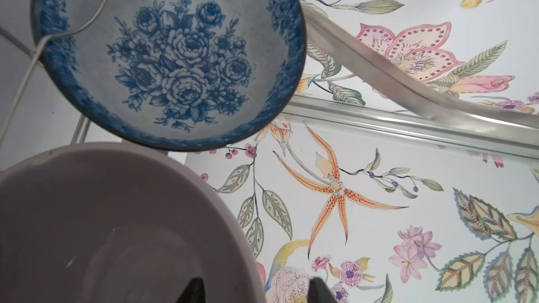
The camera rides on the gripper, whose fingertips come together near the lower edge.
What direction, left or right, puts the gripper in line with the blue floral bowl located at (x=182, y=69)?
Left
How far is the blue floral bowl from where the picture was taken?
16.2 centimetres
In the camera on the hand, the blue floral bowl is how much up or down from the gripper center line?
5.1 centimetres up
